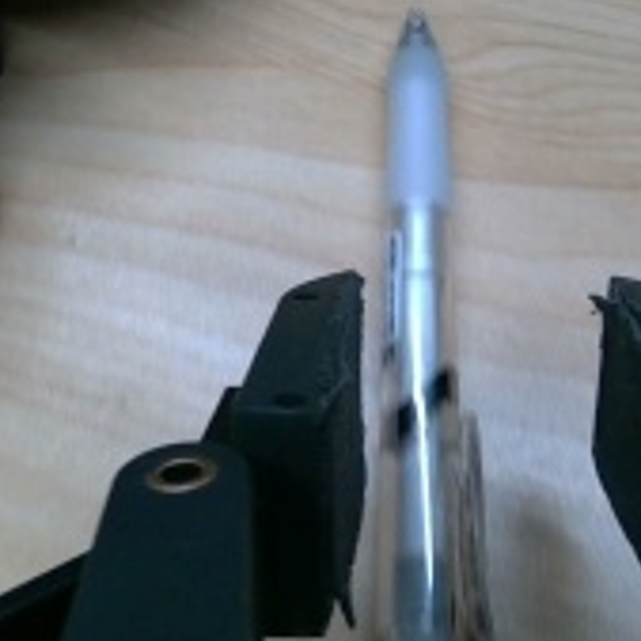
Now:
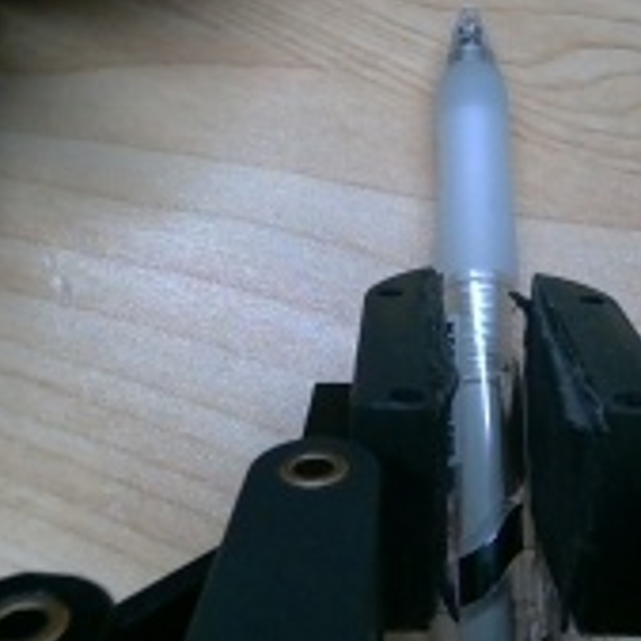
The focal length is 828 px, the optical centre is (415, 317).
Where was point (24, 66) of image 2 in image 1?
[34, 70]
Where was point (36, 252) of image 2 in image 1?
[46, 212]
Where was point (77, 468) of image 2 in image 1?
[84, 375]
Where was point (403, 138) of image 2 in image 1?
[351, 119]
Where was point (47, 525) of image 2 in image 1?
[59, 418]
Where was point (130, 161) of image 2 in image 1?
[124, 141]
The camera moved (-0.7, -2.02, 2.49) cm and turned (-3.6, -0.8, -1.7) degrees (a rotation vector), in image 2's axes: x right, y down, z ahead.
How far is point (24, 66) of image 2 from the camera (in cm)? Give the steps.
Match in image 1: (34, 70)
Lens distortion: small
Corrected for the turn = (34, 70) rotated by (3.6, 0.8, 1.7) degrees = (48, 3)
Disparity in y = 3 - 66 = -63 px
Pixels from centre = 3 - 317 = -314 px
Depth = (focal length * move down - pixels from centre * move ahead) / disparity = (828 * (-2.02) - (-314) * 2.49) / (-63) = (-1672.56 - (-781.86)) / (-63) = -890.7 / (-63) = 14.1 cm
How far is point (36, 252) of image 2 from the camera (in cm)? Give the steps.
Match in image 1: (46, 212)
Lens distortion: small
Corrected for the turn = (46, 212) rotated by (3.6, 0.8, 1.7) degrees = (60, 149)
Disparity in y = 149 - 252 = -103 px
Pixels from centre = 149 - 317 = -168 px
Depth = (focal length * move down - pixels from centre * move ahead) / disparity = (828 * (-2.02) - (-168) * 2.49) / (-103) = (-1672.56 - (-418.32)) / (-103) = -1254.24 / (-103) = 12.2 cm
